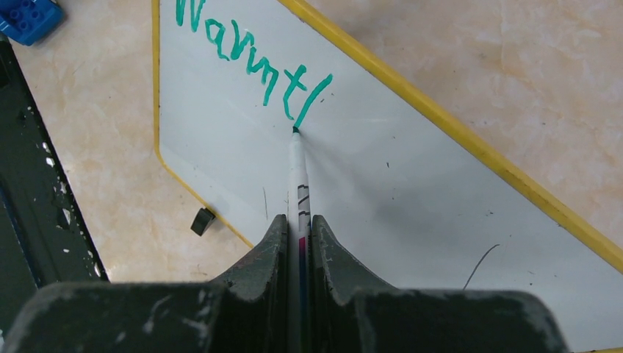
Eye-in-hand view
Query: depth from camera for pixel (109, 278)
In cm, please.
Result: approximately 32.4 cm
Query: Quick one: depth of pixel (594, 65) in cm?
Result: approximately 30.1 cm
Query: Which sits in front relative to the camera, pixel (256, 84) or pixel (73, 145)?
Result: pixel (256, 84)
